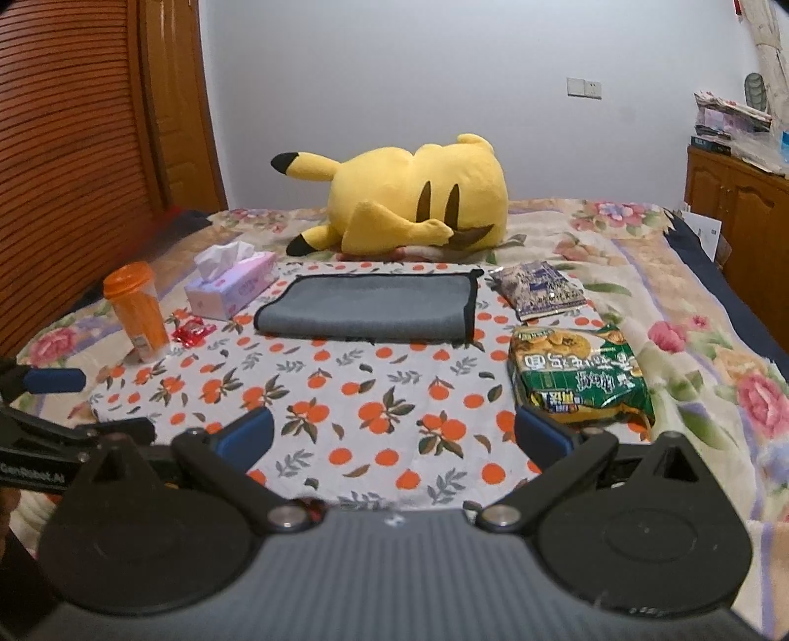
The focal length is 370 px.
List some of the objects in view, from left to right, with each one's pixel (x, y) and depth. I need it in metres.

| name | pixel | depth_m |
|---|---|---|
| orange cup | [130, 289] | 0.391 |
| wooden door | [173, 67] | 1.300 |
| red candy packet | [191, 333] | 0.504 |
| pink tissue box | [223, 298] | 0.522 |
| floral bedspread | [359, 424] | 0.345 |
| folded gray cloth | [378, 306] | 0.512 |
| yellow plush toy | [381, 200] | 0.699 |
| white light switch | [575, 87] | 1.279 |
| green snack bag | [591, 376] | 0.315 |
| white light switch | [592, 89] | 1.260 |

